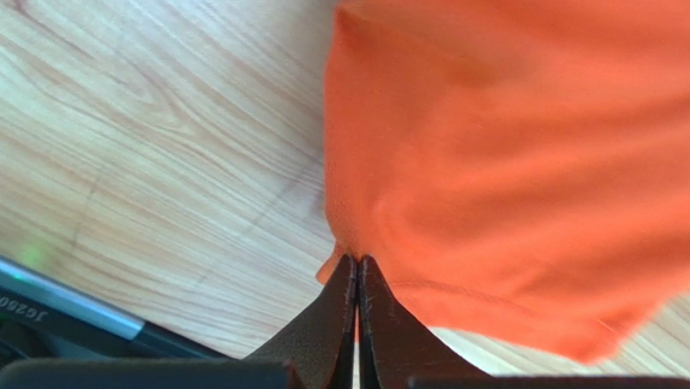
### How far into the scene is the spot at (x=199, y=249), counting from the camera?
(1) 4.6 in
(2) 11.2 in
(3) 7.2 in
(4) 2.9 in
(3)

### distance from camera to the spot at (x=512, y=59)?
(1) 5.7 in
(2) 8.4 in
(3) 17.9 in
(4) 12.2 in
(1)

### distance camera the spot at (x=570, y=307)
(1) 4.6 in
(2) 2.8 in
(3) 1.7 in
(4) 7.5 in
(4)

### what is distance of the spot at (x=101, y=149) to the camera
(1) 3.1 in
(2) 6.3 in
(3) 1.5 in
(2)

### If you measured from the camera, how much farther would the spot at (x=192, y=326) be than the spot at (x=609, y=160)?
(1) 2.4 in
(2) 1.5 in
(2)

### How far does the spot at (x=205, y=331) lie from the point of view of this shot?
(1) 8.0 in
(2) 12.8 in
(1)

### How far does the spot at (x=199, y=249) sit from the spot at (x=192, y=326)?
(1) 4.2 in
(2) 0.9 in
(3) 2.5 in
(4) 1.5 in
(4)

